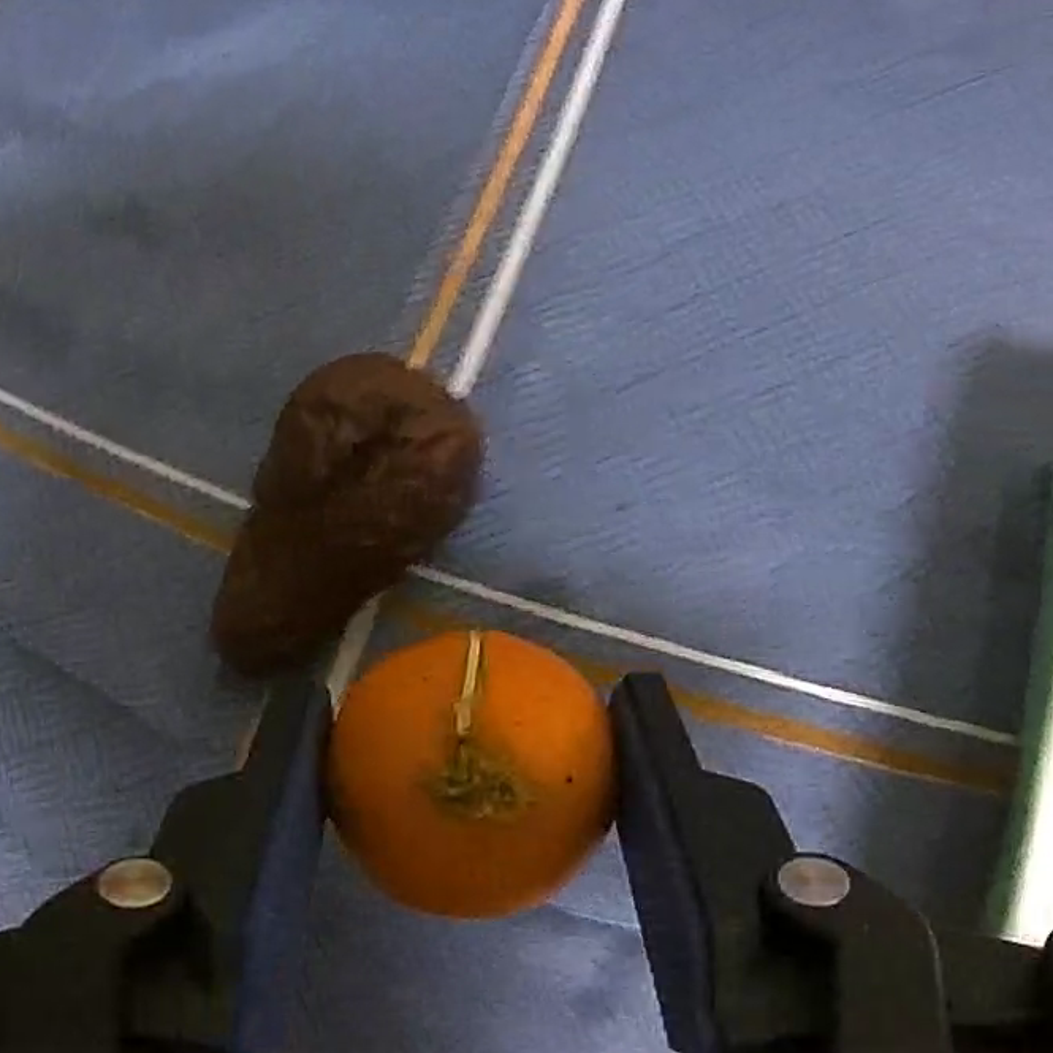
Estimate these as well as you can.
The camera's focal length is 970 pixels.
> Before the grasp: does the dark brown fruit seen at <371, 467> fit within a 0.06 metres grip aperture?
Yep
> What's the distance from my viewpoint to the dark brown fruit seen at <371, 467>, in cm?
14.2 centimetres
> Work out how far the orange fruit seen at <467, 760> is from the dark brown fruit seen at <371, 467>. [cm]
5.1 centimetres
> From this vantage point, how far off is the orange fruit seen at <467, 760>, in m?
0.104 metres
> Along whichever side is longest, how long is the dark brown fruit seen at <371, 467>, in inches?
2.1 inches
